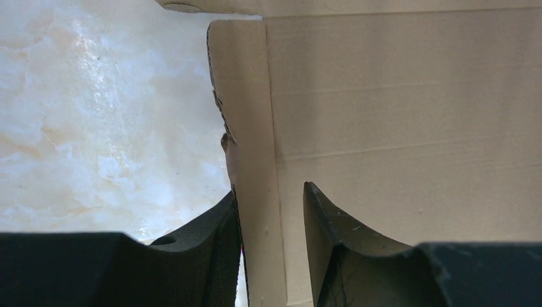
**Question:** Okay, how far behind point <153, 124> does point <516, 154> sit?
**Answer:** 3.2cm

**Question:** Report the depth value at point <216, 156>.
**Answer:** 18.8cm

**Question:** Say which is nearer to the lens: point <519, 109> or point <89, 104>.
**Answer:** Point <89, 104>

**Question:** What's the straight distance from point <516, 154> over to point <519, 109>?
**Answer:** 3.4cm

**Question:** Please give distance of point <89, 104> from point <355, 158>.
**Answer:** 16.4cm

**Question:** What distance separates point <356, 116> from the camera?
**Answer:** 17.5cm

